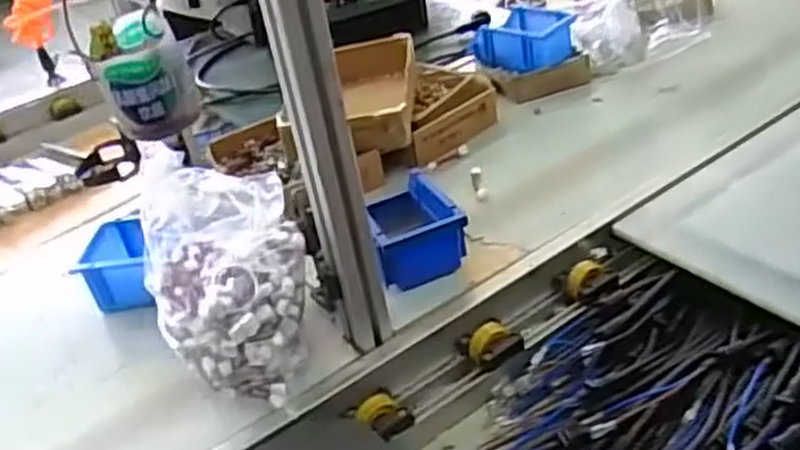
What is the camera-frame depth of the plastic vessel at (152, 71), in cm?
57.0
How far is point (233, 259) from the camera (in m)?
0.722
